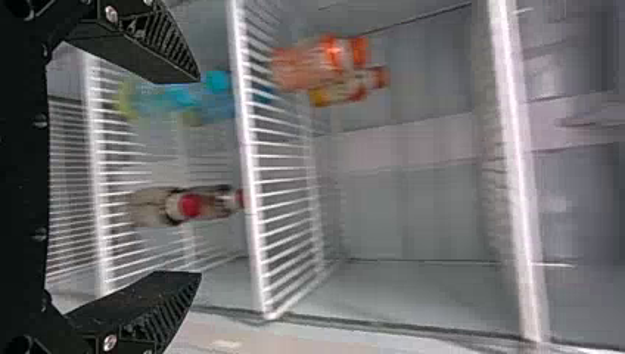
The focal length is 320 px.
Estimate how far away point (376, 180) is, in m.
0.671
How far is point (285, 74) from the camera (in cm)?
44.0
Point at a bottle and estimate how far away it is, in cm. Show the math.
Location: (348, 90)
Edges: (311, 104), (386, 74)
Apparent span = √((386 − 311)² + (104 − 74)²) = 81 px
True span ≈ 13.7 cm
Distance = focal length × true span / apparent span = 320 × 13.7 / 81 = 54.1 cm
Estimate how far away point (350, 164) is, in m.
0.687
